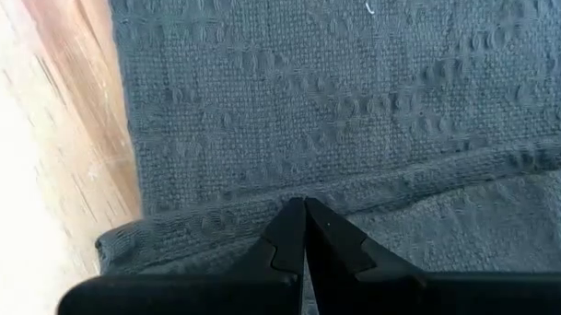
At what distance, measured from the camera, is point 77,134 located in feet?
0.365

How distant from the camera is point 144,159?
0.354 feet

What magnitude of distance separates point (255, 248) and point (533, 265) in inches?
4.78

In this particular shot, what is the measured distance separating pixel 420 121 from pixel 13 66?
153mm

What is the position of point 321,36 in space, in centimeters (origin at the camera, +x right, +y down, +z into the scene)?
(1.5, -4.4, 11.0)

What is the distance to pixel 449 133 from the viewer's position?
0.383 ft

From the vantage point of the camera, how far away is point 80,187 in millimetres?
113

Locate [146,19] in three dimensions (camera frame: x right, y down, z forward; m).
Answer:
(-0.048, -0.049, 0.105)

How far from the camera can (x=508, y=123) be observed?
0.387 ft

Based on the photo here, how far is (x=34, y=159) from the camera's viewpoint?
0.111 metres

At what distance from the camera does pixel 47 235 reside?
0.114 m

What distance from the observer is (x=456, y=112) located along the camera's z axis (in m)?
0.117

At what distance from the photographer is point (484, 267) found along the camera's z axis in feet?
0.382

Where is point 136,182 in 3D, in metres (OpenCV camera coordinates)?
(-0.054, 0.010, 0.112)

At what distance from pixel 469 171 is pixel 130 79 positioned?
5.24 inches

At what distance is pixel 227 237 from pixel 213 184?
2.1 centimetres

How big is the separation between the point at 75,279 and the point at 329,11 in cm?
14.3

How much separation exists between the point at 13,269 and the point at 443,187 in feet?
0.566
